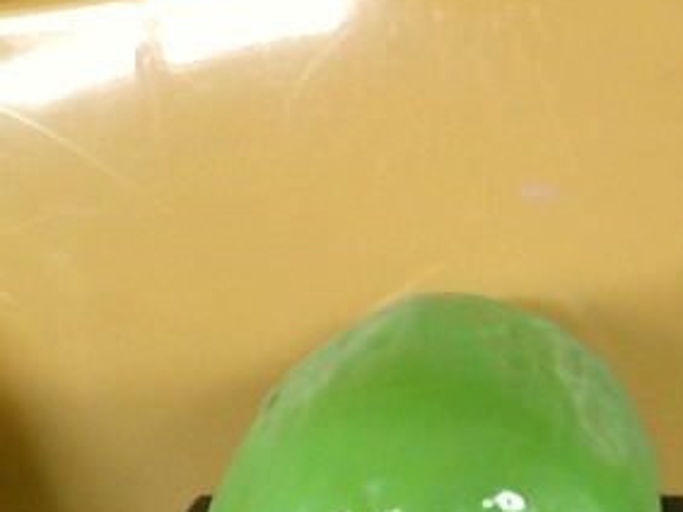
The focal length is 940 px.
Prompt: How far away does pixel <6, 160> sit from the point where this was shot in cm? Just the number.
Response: 19.5

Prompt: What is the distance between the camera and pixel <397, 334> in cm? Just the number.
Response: 13.9

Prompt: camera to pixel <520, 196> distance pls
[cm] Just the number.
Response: 17.5

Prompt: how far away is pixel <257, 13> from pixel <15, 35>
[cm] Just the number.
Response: 4.8

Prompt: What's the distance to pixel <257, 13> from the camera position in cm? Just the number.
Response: 18.2

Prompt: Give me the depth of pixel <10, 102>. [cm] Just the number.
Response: 19.4

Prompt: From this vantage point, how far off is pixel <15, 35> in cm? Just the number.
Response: 19.2

